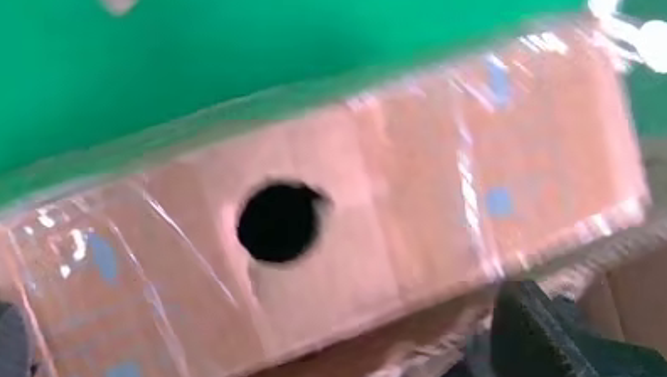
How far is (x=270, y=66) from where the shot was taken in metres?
0.408

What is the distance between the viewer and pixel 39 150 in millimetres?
373

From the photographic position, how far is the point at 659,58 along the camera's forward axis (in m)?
0.490

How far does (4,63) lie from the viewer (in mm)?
363

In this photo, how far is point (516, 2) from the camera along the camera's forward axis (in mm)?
449

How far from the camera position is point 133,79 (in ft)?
1.265

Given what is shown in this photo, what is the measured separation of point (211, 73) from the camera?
39.8 centimetres

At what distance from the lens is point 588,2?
0.464 metres

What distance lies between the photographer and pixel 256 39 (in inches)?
15.93
